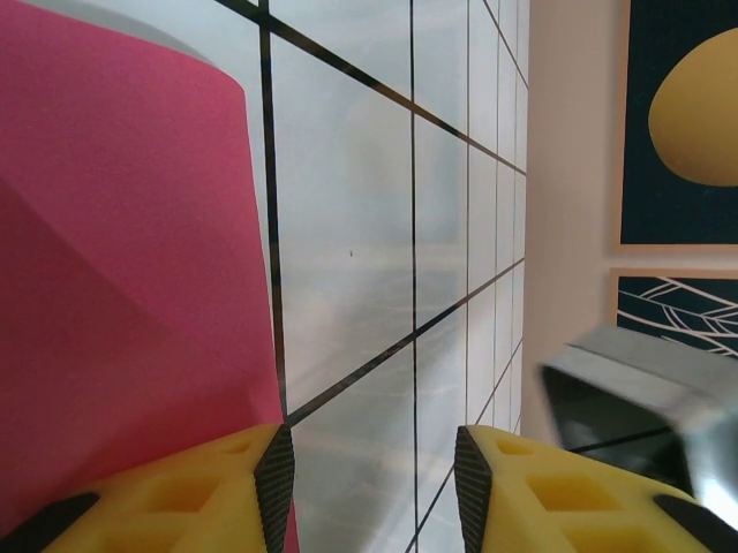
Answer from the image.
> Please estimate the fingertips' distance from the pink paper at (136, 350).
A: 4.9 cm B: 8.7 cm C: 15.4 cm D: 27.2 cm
A
